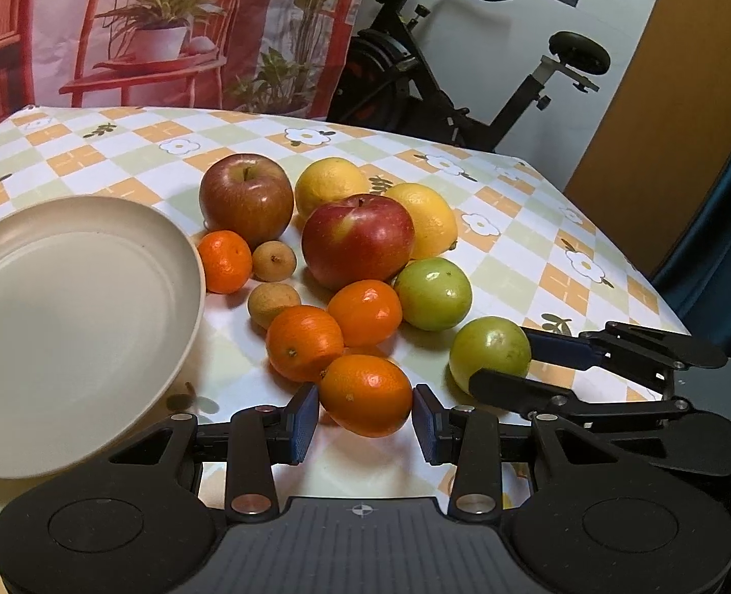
| more distant: the exercise bike @ column 513, row 113 or the beige plate @ column 65, row 325 | The exercise bike. |
| real distance the beige plate @ column 65, row 325 to the exercise bike @ column 513, row 113 | 49 inches. |
| the spot at pixel column 584, row 320 to the spot at pixel column 223, row 395 straight line | 12 inches. |
| the spot at pixel column 325, row 216 distance from viewpoint | 8 inches. |
| less depth (the spot at pixel column 153, row 399 vs the spot at pixel column 575, row 129) | The spot at pixel column 153, row 399. |
